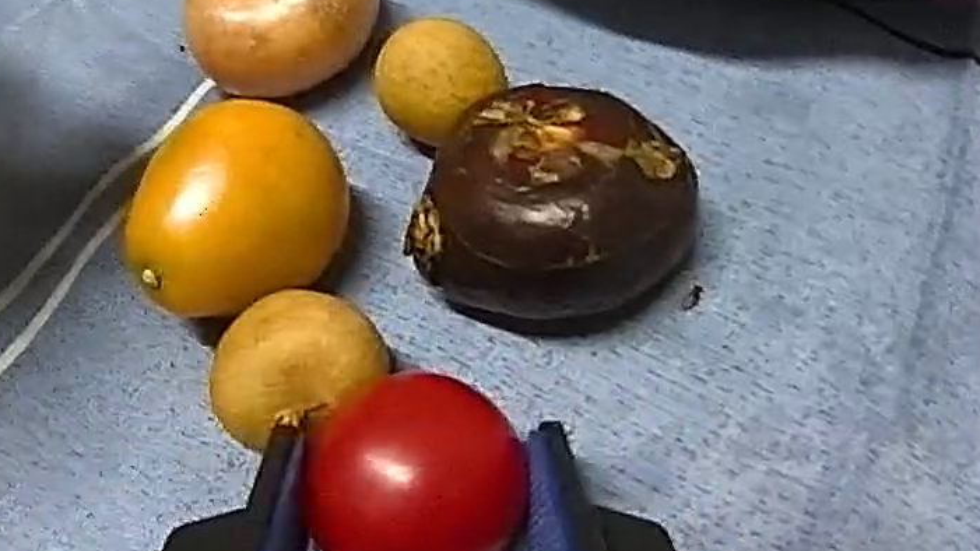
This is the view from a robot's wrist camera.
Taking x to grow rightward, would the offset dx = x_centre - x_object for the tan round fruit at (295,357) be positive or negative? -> positive
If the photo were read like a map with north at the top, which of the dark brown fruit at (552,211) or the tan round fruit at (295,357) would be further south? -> the tan round fruit
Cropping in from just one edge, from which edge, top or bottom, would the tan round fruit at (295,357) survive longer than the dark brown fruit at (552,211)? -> top
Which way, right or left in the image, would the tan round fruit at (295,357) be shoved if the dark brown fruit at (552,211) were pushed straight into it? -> left
